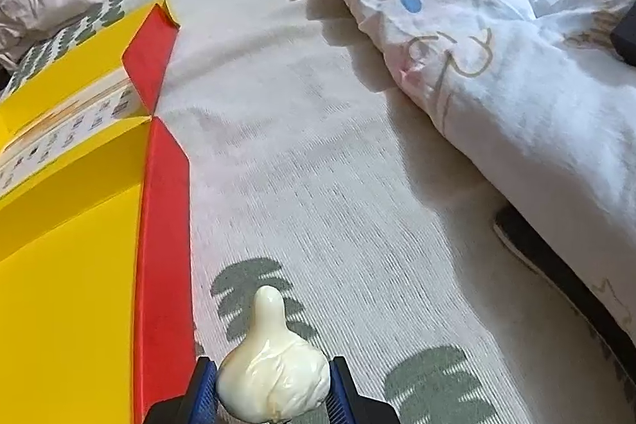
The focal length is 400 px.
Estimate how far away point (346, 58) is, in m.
0.308
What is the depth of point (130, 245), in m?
0.298
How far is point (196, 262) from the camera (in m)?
0.267
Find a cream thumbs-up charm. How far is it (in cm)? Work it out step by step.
Location: (275, 378)
Edges: (219, 397), (300, 338)
Apparent size = sqrt((300 - 219)^2 + (397 - 338)^2) = 100 px
Actual size: about 2.8 cm
Depth = focal length * actual size / apparent size = 400 * 2.8 / 100 = 11.2 cm
